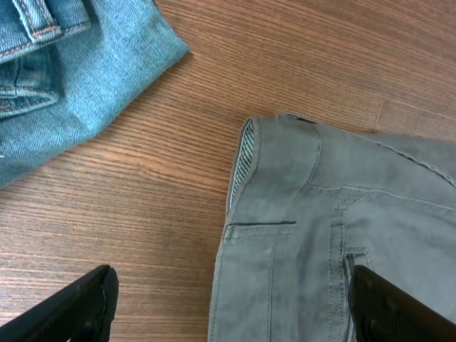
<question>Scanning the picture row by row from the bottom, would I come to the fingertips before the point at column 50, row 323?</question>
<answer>no</answer>
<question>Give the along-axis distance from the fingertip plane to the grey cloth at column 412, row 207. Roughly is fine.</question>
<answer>15 cm</answer>
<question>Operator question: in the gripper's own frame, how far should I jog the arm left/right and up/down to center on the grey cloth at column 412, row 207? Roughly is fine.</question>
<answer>right: 15 cm, then down: 7 cm</answer>
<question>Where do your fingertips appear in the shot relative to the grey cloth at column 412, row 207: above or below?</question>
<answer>below</answer>
